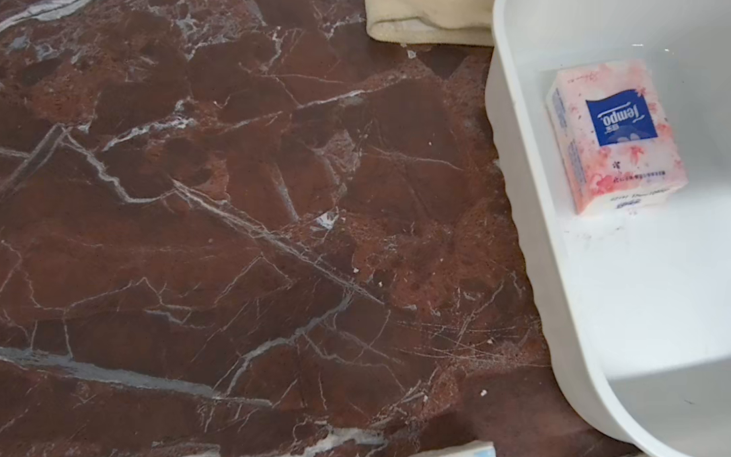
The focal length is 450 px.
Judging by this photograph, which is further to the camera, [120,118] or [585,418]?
[120,118]

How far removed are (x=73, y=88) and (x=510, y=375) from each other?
303 mm

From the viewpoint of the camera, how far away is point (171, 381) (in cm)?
23.0

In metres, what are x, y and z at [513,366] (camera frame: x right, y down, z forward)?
(0.079, 0.069, 0.230)

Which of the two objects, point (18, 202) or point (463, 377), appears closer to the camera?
point (463, 377)

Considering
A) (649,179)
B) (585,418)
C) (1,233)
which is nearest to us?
(585,418)

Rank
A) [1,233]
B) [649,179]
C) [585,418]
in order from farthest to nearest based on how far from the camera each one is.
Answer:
1. [1,233]
2. [649,179]
3. [585,418]

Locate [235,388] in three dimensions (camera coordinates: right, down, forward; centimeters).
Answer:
(-6.7, 7.8, 22.8)

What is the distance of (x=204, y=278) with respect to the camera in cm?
25.0

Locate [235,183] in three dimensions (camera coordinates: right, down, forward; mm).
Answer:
(-75, -23, 271)

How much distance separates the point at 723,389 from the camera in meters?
0.222

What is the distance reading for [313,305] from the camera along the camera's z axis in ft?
0.799

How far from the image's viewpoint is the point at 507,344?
0.234 meters

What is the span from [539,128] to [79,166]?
273 millimetres

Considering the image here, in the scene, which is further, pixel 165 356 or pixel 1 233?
pixel 1 233

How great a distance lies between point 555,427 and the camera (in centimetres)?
21.9

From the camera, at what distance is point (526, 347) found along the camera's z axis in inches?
9.20

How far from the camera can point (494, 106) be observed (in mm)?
257

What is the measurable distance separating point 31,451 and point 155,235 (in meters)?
0.116

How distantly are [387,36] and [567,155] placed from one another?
133mm

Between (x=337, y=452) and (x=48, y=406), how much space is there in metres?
0.147

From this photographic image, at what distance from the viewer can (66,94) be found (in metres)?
0.293

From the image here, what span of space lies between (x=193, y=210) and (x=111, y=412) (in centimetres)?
10.8
